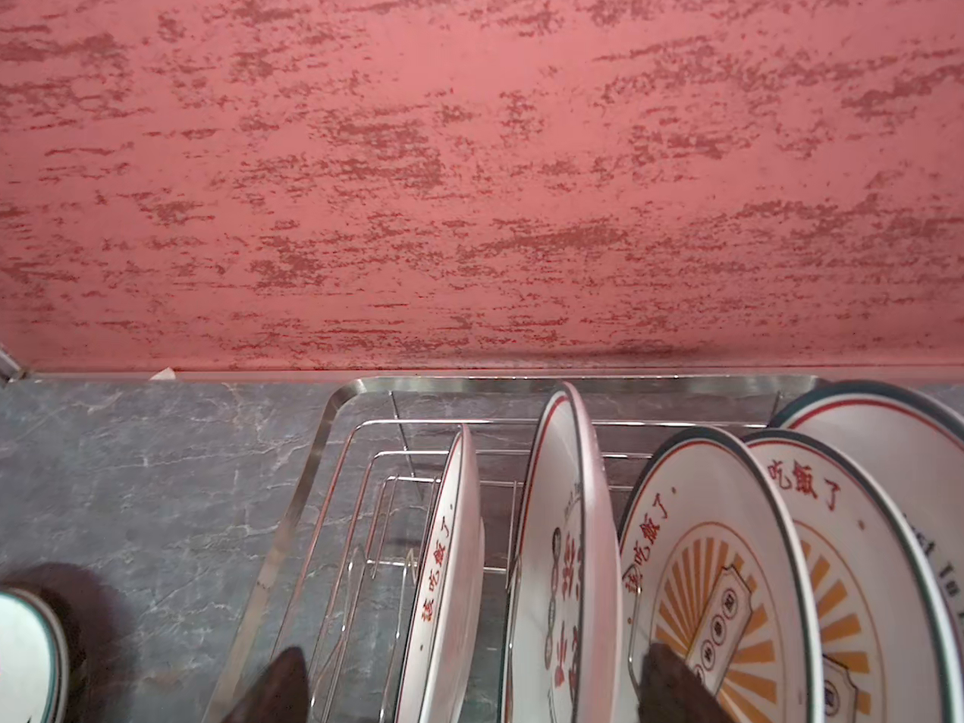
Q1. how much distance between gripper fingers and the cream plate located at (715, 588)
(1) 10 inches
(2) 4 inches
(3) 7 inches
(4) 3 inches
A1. (3)

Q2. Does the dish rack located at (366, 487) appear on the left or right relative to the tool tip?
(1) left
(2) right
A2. (1)

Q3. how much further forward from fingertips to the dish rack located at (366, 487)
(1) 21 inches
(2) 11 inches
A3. (2)

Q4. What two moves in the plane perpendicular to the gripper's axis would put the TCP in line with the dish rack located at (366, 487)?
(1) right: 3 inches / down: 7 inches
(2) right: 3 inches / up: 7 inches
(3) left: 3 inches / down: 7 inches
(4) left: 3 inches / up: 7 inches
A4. (3)

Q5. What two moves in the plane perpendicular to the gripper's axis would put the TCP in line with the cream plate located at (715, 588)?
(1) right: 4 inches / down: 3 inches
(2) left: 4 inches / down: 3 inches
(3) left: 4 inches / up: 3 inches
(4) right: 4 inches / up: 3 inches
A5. (1)

